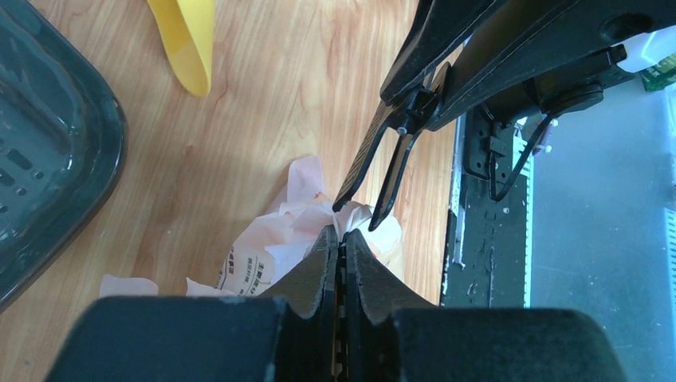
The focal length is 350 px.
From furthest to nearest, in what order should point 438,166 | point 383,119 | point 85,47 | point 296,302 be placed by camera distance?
1. point 438,166
2. point 85,47
3. point 383,119
4. point 296,302

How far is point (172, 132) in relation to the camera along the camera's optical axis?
264 millimetres

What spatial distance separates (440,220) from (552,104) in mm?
159

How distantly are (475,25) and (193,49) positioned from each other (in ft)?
0.698

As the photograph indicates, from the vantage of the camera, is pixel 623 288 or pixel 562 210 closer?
pixel 562 210

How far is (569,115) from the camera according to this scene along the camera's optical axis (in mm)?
501

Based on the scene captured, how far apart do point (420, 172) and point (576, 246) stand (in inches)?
10.39

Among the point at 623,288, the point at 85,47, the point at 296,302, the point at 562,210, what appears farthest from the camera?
the point at 623,288

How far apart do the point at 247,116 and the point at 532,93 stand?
0.288 meters

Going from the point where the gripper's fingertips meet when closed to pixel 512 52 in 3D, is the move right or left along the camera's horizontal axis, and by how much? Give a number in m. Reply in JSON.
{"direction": "right", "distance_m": 0.049}

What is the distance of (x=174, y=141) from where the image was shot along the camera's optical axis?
0.263 metres

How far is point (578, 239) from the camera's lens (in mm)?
459

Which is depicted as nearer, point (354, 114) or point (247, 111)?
point (247, 111)

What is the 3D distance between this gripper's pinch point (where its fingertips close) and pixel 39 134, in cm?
15.2

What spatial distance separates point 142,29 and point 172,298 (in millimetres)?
304

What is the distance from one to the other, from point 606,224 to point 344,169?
422 millimetres

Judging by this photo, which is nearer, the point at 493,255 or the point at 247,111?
the point at 247,111

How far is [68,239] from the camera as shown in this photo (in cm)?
17.6

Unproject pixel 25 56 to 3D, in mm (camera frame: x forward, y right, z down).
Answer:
(162, -151, -65)

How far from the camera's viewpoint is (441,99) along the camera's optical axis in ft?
0.421

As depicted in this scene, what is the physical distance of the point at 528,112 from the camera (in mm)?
378

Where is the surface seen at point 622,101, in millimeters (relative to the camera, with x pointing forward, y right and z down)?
(580, 474, -158)

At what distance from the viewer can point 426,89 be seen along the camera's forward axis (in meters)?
0.132

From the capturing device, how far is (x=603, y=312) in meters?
0.456

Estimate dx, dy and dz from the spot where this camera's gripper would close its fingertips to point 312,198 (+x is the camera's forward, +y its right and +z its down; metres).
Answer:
(0.147, -0.026, -0.014)

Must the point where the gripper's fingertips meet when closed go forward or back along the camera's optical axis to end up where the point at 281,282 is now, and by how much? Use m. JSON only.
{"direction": "back", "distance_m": 0.063}

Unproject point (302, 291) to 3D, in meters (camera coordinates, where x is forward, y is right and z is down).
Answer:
(0.080, -0.010, 0.023)
